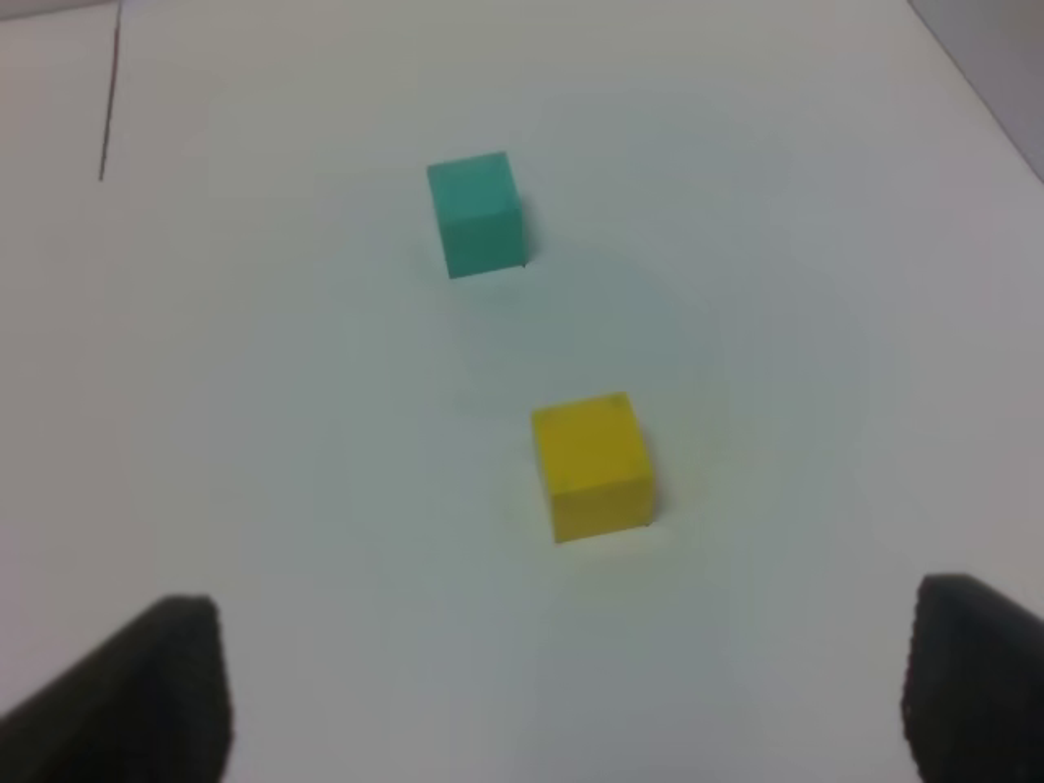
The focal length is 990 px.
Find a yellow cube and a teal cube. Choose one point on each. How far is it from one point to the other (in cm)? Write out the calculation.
Yellow cube: at (599, 480), depth ~ 36.8 cm
Teal cube: at (473, 188), depth ~ 47.0 cm
Offset across the image ~ 13.9 cm
Depth offset = 47.0 - 36.8 = 10.2 cm
Total distance = sqrt(offset across the image**2 + depth offset**2) = sqrt(13.9**2 + 10.2**2) = 17.2 cm
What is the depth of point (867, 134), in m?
0.55
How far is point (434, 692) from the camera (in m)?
0.36
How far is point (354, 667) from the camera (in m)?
0.37
